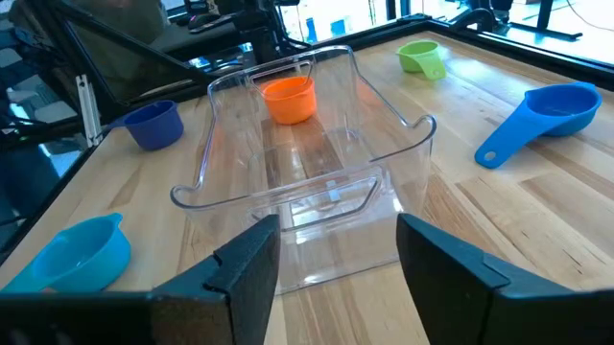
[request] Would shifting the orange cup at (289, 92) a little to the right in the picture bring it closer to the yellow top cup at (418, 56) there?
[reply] yes
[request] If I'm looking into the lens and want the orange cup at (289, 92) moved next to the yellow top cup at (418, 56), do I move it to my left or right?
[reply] left
